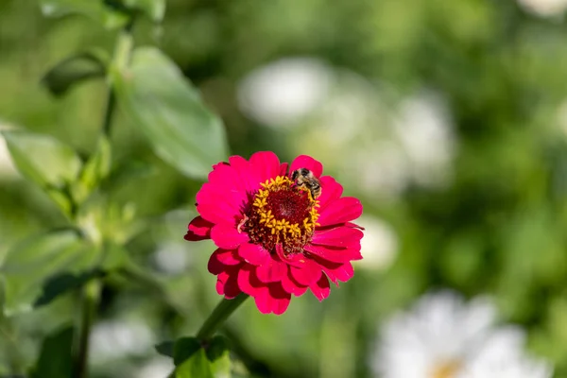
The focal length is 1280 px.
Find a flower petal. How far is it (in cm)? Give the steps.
Location: (334, 253)
Endpoints: (304, 249), (361, 257)
Apparent size = √((361 − 304)² + (257 − 249)²) = 58 px
Physical size ≈ 1.8 cm
Depth = focal length × physical size / apparent size = 1280 × 1.8 / 58 = 39.7 cm
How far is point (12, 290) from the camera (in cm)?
48.0
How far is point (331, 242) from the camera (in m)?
0.407
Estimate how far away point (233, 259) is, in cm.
38.7
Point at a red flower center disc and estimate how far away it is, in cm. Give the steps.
Location: (282, 216)
Endpoints: (271, 252), (291, 181)
Apparent size = √((291 − 271)² + (252 − 181)²) = 74 px
Physical size ≈ 2.4 cm
Depth = focal length × physical size / apparent size = 1280 × 2.4 / 74 = 41.5 cm
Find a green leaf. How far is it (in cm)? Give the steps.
Location: (170, 112)
Endpoints: (131, 61), (211, 165)
Apparent size = √((211 − 131)² + (165 − 61)²) = 131 px
Physical size ≈ 5.4 cm
Depth = focal length × physical size / apparent size = 1280 × 5.4 / 131 = 52.8 cm
